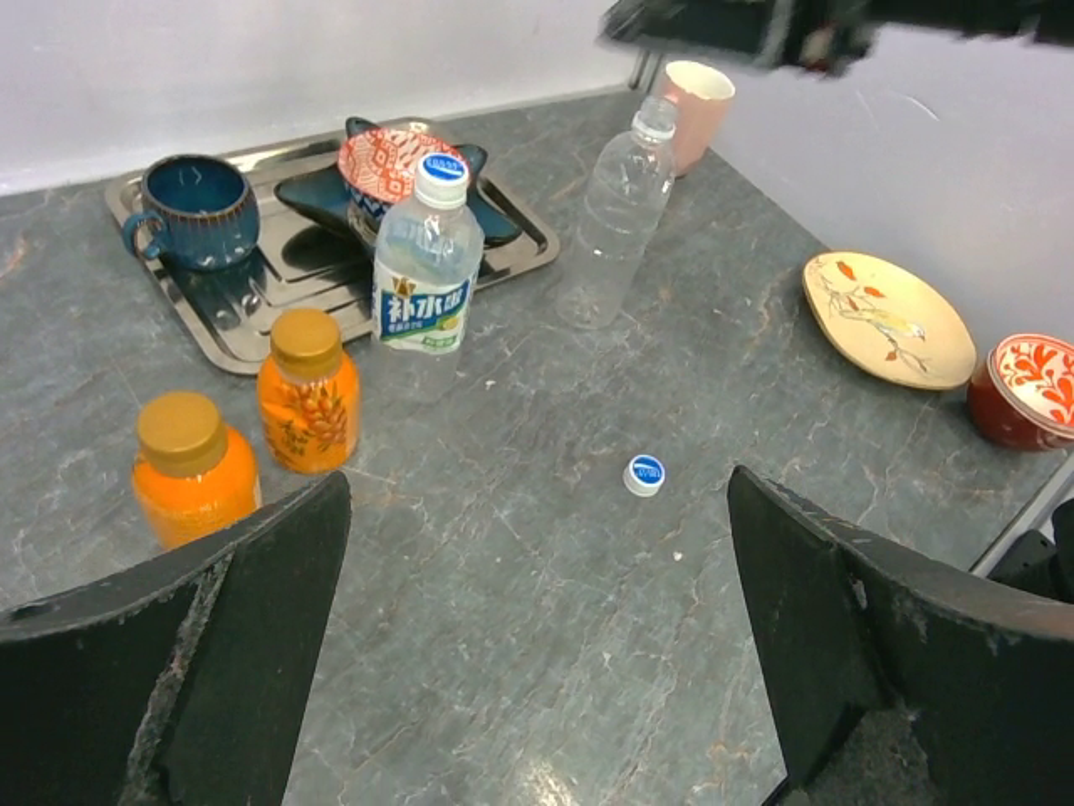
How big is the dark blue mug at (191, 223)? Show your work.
True size ≈ 9.2 cm
Endpoints: (183, 265), (206, 157)
Apparent size = √((206 − 183)² + (265 − 157)²) = 110 px
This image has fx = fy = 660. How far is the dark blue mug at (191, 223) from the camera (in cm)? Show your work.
Distance = focal length × true size / apparent size = 660 × 9.2 / 110 = 55.2 cm
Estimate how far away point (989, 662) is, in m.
0.062
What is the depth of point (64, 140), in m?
0.565
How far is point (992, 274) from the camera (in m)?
0.721
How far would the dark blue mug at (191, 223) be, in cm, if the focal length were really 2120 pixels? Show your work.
Distance = focal length × true size / apparent size = 2120 × 9.2 / 110 = 177.3 cm
